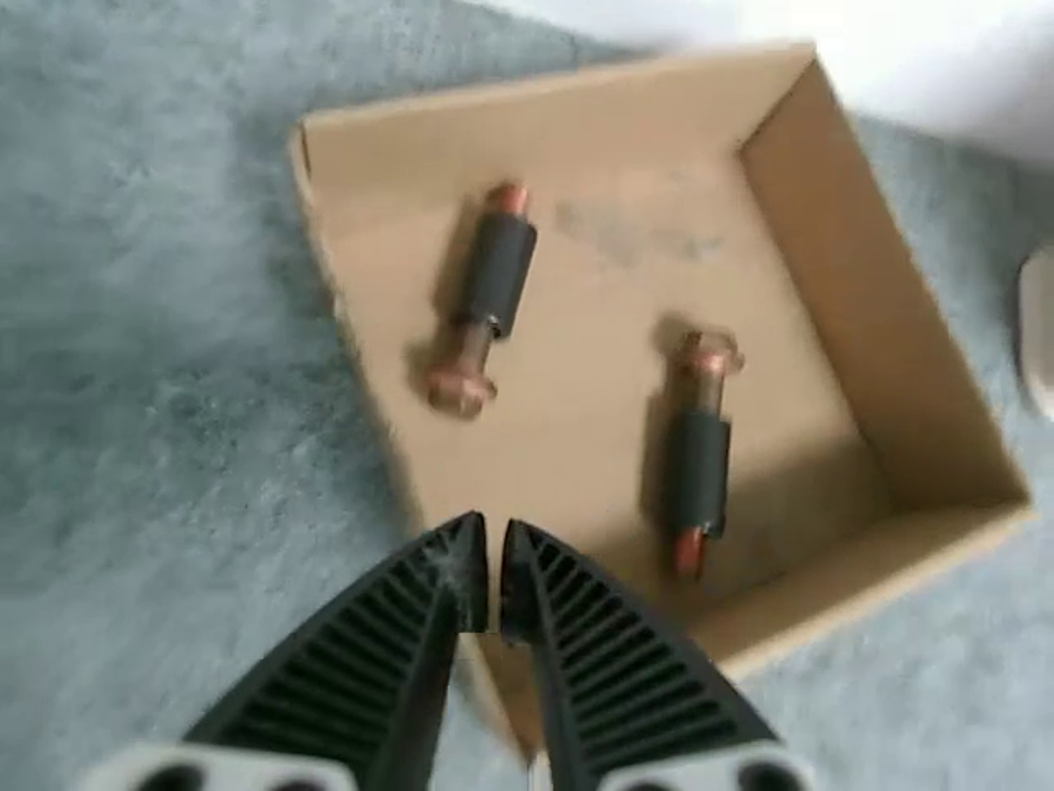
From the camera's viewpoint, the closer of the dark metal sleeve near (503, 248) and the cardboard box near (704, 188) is the dark metal sleeve.
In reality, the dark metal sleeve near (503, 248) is 16 mm wide.
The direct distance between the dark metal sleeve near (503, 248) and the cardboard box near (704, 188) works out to 84 mm.
